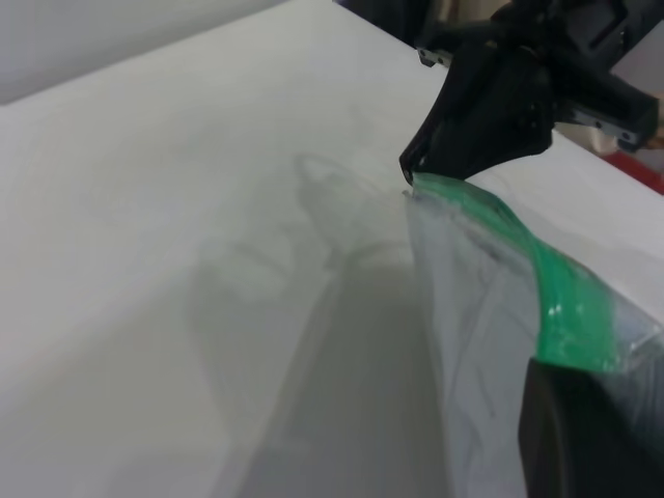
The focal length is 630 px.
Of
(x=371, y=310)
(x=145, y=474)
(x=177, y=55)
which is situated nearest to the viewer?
(x=145, y=474)

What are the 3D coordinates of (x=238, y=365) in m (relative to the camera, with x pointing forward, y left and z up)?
(0.298, 0.047, -0.051)

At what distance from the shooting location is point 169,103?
1.442 feet

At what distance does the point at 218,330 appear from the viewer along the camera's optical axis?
30.9 cm

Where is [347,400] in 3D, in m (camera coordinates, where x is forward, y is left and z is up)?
(0.309, -0.004, -0.070)

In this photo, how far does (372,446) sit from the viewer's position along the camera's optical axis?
11.62 inches

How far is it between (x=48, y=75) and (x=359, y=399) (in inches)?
12.05

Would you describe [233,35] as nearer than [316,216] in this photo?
No

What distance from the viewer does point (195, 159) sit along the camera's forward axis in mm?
404

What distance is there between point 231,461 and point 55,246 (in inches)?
5.32

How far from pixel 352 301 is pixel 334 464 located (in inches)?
4.25

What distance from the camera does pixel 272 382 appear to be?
29.9 cm

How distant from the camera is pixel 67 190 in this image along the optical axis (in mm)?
337

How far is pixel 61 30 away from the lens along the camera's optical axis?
0.44 m

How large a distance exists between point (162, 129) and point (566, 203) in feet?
1.13

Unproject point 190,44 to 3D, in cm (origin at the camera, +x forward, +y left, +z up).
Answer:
(51.8, 12.0, 17.2)

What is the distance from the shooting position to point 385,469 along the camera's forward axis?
288mm

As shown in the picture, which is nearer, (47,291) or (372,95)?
(47,291)

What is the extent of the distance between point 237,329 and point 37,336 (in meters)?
0.09

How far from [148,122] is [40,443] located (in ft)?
0.78

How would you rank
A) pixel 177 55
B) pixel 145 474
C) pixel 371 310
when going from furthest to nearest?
pixel 177 55 → pixel 371 310 → pixel 145 474

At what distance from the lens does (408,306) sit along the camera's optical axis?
38.2 cm
